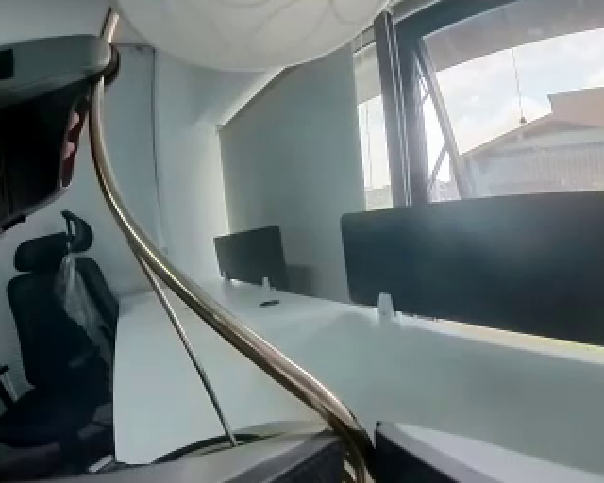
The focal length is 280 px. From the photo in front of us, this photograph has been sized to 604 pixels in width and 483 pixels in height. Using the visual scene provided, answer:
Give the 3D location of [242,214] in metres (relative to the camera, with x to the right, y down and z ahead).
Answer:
(-0.321, -0.149, 1.582)

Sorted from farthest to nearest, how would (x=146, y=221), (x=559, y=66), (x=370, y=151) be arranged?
(x=146, y=221)
(x=370, y=151)
(x=559, y=66)

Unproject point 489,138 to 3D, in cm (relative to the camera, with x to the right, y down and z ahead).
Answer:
(50.1, -30.7, 67.1)

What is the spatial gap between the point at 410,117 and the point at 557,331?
0.661 metres

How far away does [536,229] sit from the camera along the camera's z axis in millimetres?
346

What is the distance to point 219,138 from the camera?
1.785m

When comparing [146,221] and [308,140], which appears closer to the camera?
[308,140]

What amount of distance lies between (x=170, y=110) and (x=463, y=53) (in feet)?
5.349

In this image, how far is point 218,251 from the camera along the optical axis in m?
1.586

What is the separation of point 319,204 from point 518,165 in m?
0.641

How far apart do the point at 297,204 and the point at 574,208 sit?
92.4cm

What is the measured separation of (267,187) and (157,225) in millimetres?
770

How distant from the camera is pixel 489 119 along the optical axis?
0.666 meters

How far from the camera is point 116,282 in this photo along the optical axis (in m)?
1.503

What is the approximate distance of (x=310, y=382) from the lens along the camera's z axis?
0.092m

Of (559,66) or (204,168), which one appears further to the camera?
(204,168)

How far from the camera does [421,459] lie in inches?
2.39

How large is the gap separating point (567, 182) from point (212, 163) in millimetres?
1755

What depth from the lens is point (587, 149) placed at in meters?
0.464

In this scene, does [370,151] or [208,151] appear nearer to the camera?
[370,151]

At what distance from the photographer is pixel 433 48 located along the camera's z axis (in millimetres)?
734

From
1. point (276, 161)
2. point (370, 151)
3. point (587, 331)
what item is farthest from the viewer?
point (276, 161)

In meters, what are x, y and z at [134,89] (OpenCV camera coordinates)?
(-1.046, -0.936, 1.644)
